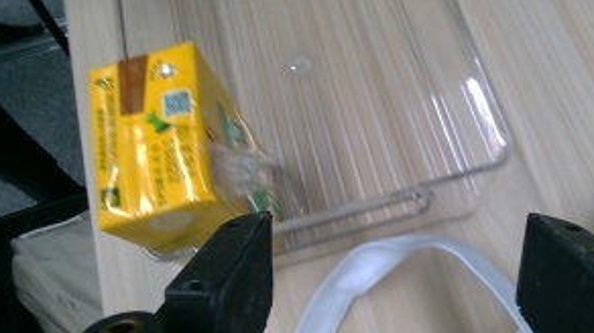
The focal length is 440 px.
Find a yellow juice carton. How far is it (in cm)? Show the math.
Location: (165, 114)
Edge pixels: (168, 48), (183, 249)
Size in pixels = √((183 − 168)² + (249 − 48)²) = 202 px
True size ≈ 7.4 cm
Depth = focal length × true size / size in pixels = 440 × 7.4 / 202 = 16.1 cm
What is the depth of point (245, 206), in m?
0.172
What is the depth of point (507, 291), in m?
0.189
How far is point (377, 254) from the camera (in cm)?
22.0
